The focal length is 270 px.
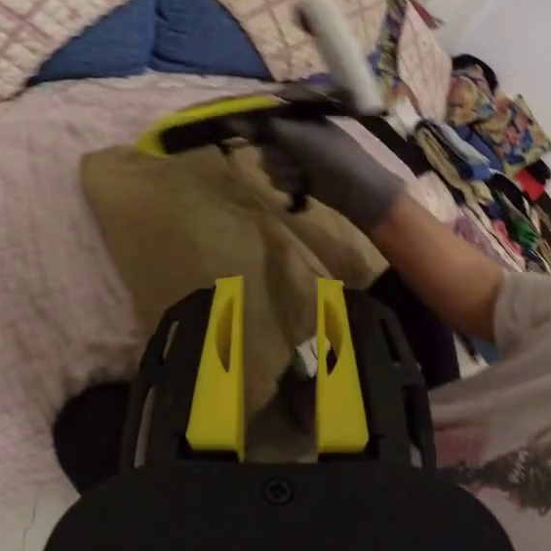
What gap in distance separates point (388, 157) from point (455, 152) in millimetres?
506

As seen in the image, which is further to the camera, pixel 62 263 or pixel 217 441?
pixel 62 263

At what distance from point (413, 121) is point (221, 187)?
1.597 metres

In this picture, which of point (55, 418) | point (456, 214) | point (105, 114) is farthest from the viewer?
point (456, 214)

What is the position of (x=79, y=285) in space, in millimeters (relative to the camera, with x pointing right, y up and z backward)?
(-249, -11, -298)

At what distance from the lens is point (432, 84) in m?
1.543

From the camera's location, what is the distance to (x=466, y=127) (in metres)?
1.919

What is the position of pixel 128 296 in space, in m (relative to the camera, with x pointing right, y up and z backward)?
(-0.188, -0.026, -0.321)

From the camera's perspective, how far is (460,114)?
6.191 feet

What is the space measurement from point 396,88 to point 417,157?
58.9cm

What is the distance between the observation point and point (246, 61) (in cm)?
78.9

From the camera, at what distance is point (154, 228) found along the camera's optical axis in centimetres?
32.3

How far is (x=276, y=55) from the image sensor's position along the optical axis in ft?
2.645

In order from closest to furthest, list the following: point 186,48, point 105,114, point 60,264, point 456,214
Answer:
point 60,264 → point 105,114 → point 186,48 → point 456,214

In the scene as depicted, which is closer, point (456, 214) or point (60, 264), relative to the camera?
point (60, 264)

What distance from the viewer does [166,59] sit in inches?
26.28

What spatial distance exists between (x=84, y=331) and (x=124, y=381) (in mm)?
83

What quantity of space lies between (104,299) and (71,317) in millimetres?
48

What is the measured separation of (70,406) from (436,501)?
1.243ft

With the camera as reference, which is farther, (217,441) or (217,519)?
(217,441)

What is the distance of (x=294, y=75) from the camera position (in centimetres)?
92.7

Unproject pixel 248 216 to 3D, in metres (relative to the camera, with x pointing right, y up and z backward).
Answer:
(-0.039, 0.084, -0.388)

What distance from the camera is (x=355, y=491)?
0.045 metres
